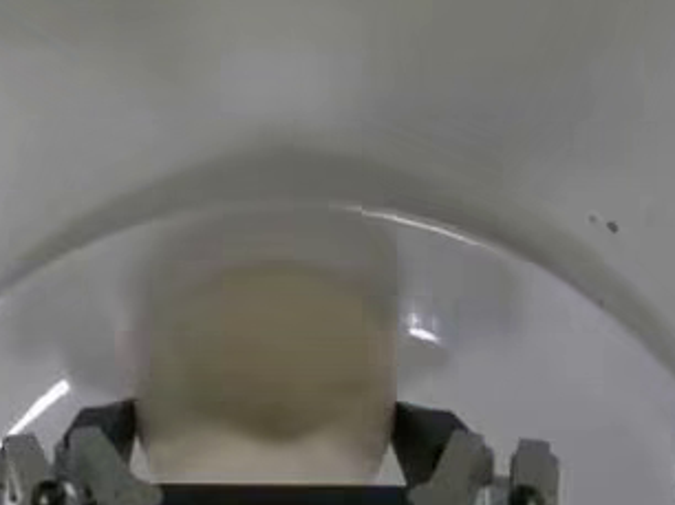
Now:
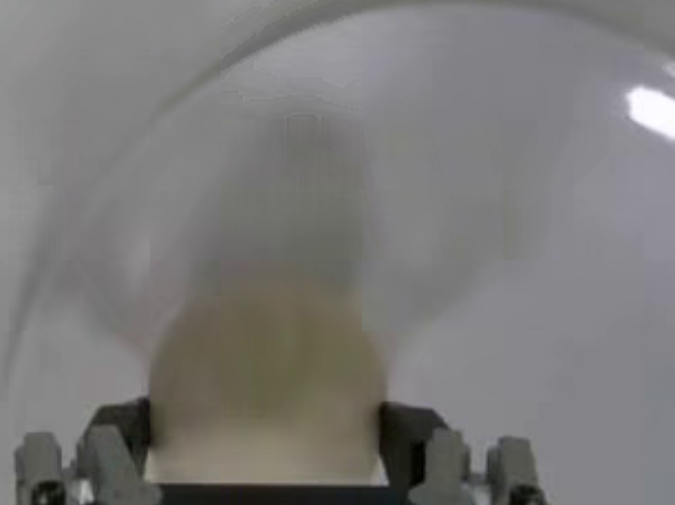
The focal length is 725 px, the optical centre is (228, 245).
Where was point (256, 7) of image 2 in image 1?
[47, 208]
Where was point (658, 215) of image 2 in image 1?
[499, 395]
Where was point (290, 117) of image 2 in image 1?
[77, 336]
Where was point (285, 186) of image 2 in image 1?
hidden
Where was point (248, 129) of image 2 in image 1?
[31, 353]
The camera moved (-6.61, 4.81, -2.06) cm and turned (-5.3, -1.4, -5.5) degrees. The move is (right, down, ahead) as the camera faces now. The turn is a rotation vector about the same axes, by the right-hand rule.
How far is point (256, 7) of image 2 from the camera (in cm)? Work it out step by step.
Same point in image 1: (47, 208)
Lens distortion: small
Corrected for the turn = (47, 208) rotated by (5.3, 1.4, 5.5) degrees = (72, 124)
Shift in x = 72 - 256 = -184 px
Pixels from centre = 72 - 228 = -156 px
Depth = (focal length · move right - pixels from centre · move ahead) / shift = (725 · (-6.61) - (-156) · (-2.06)) / (-184) = (-4792.25 - 321.36) / (-184) = -5113.61 / (-184) = 27.8 cm
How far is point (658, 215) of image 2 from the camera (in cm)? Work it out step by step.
Same point in image 1: (499, 395)
Lens distortion: small
Corrected for the turn = (499, 395) rotated by (5.3, 1.4, 5.5) degrees = (502, 353)
Shift in x = 502 - 658 = -156 px
Pixels from centre = 502 - 228 = 274 px
Depth = (focal length · move right - pixels from centre · move ahead) / shift = (725 · (-6.61) - 274 · (-2.06)) / (-156) = (-4792.25 - (-564.44)) / (-156) = -4227.81 / (-156) = 27.1 cm
